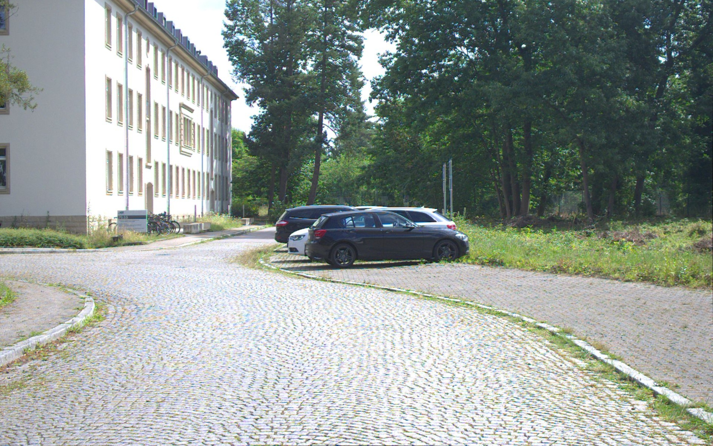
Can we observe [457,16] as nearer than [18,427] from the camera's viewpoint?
No

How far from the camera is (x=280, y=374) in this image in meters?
11.6

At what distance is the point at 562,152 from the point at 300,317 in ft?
182

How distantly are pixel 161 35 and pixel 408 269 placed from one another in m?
45.9

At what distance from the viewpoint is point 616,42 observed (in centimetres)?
6959

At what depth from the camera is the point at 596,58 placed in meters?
67.8

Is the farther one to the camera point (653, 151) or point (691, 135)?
point (691, 135)

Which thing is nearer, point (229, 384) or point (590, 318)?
point (229, 384)

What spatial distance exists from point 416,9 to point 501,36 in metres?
5.40

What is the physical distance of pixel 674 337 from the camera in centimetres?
1520

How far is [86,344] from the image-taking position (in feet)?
48.5

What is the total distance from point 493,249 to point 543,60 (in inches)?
1828

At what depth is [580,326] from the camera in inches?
668

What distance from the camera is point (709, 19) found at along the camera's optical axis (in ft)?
254

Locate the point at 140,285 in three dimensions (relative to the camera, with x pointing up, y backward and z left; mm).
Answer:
(-1334, -25286, 4250)

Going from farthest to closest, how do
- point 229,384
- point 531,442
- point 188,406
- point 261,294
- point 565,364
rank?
point 261,294 > point 565,364 > point 229,384 > point 188,406 > point 531,442

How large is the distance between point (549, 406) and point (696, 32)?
6949 centimetres

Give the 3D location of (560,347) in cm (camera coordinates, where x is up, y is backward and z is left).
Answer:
(-147, -1468, -238)

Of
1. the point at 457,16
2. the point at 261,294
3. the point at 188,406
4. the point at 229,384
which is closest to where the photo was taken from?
the point at 188,406

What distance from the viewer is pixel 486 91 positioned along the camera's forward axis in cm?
7428

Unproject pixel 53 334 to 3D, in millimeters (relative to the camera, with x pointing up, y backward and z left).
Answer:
(-1373, -15130, 3573)

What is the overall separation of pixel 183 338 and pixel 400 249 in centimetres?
1787

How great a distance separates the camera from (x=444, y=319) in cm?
1754
